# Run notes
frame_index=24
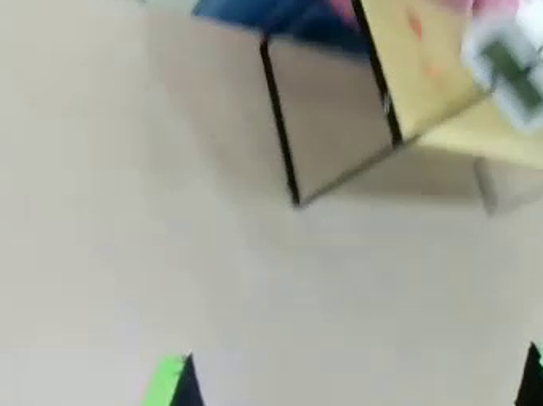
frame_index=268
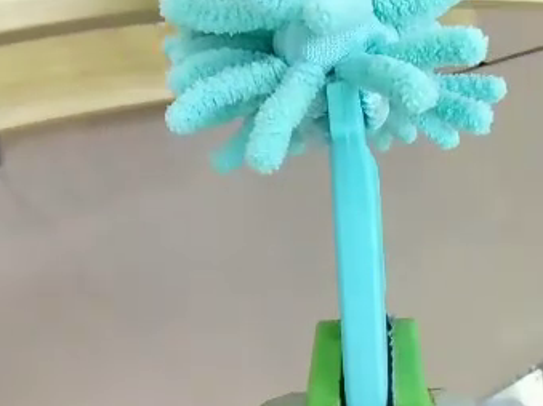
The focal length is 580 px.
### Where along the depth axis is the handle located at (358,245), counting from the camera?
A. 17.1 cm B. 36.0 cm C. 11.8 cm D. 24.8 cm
C.

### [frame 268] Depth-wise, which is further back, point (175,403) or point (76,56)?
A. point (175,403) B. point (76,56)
A.

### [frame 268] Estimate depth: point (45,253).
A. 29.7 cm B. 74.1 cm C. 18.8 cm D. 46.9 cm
D.

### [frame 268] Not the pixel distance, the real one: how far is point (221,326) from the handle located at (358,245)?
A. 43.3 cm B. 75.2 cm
A.

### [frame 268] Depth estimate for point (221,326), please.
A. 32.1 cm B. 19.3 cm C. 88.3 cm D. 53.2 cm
D.

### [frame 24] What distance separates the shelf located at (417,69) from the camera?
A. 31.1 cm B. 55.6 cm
B.

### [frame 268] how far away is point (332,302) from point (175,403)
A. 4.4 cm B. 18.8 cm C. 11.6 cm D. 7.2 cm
B.

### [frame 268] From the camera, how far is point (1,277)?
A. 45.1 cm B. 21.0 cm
A.

